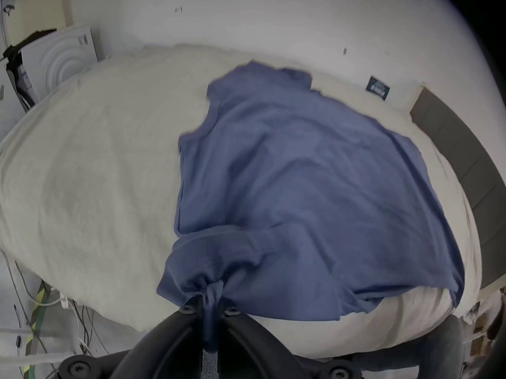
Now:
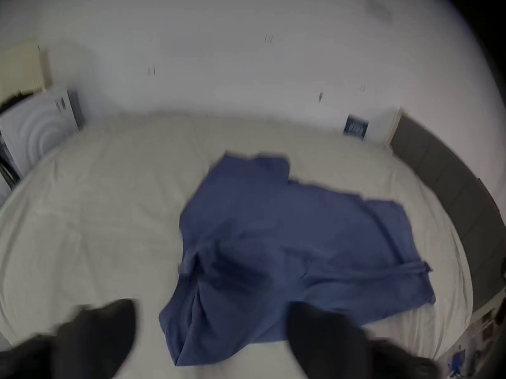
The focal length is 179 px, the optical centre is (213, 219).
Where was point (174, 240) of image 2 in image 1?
[201, 99]
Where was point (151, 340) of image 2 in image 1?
[164, 165]
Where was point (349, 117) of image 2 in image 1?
[372, 78]
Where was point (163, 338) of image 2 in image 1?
[179, 163]
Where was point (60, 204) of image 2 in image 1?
[83, 95]
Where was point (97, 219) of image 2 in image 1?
[122, 94]
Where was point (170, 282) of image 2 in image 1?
[195, 121]
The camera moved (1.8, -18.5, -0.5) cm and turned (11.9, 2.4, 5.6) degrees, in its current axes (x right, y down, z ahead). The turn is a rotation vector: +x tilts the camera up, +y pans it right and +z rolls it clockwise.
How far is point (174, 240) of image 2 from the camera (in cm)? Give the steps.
Match in image 1: (201, 99)
Lens distortion: too large to triangulate
Depth: about 31.3 cm
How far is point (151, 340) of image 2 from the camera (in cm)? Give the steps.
Match in image 1: (164, 165)
Lens distortion: too large to triangulate
Depth: about 20.7 cm
